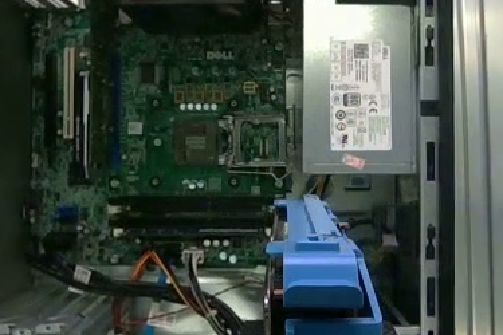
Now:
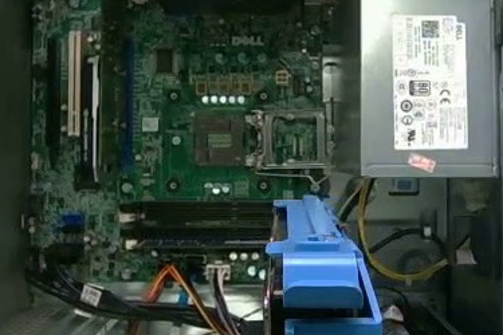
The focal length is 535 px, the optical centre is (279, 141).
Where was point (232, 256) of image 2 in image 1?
[206, 243]
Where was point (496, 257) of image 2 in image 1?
[415, 240]
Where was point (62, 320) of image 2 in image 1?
[58, 298]
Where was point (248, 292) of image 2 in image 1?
[221, 275]
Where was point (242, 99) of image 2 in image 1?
[214, 106]
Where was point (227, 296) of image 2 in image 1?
[200, 278]
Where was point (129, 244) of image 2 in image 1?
[116, 232]
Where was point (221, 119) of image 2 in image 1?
[197, 124]
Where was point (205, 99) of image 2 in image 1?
[183, 106]
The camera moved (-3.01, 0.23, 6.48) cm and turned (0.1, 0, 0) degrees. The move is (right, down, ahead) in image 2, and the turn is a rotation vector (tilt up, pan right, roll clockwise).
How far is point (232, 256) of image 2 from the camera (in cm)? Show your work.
Match in image 1: (206, 243)
Lens distortion: small
With the camera's turn undone = (206, 243) rotated by (-0.1, 0, 0) degrees = (206, 244)
Disparity in x = 206 − 232 = -26 px
Pixels from centre = 206 − 279 = -73 px
Depth = (focal length × move right − pixels from centre × move ahead) ÷ disparity = (535 × (-3.01) − (-73) × 6.48) ÷ (-26) = (-1610.35 − (-473.04)) ÷ (-26) = -1137.31 ÷ (-26) = 43.7 cm
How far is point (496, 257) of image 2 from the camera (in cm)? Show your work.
Match in image 1: (415, 240)
Lens distortion: small
With the camera's turn undone = (415, 240) rotated by (-0.1, 0, 0) degrees = (415, 241)
Disparity in x = 415 − 496 = -81 px
Pixels from centre = 415 − 279 = 136 px
Depth = (focal length × move right − pixels from centre × move ahead) ÷ disparity = (535 × (-3.01) − 136 × 6.48) ÷ (-81) = (-1610.35 − 881.28) ÷ (-81) = -2491.63 ÷ (-81) = 30.8 cm
